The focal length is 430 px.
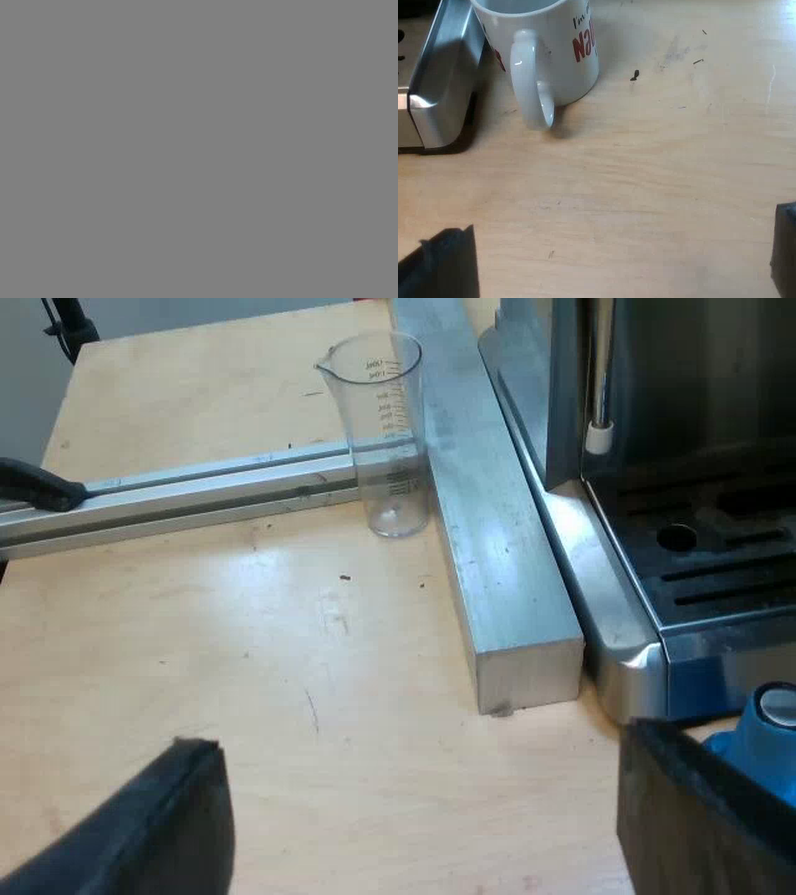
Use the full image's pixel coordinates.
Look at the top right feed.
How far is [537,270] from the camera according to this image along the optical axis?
0.929 feet

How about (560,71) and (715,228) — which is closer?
(715,228)

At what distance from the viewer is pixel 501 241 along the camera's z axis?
29.8cm

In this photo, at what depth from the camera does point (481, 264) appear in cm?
29.1

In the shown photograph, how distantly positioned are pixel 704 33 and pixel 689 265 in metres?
0.215

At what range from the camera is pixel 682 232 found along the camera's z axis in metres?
0.286

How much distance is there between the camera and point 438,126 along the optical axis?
317mm

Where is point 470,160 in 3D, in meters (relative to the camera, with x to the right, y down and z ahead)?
(-0.098, 0.009, 0.339)

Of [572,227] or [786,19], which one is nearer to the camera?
[572,227]

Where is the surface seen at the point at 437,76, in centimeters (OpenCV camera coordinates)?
(-11.5, -5.2, 31.8)

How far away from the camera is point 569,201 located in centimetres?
30.9

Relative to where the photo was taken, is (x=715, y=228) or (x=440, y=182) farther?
(x=440, y=182)

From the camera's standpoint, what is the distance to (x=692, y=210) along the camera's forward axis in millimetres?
293

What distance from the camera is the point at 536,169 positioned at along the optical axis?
327mm

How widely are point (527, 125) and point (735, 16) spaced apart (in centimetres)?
22.4

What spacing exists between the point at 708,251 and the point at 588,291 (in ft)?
0.264

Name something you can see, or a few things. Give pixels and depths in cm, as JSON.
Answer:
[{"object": "white mug", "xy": [540, 32], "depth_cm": 29.0}]

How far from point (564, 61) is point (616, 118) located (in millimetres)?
62
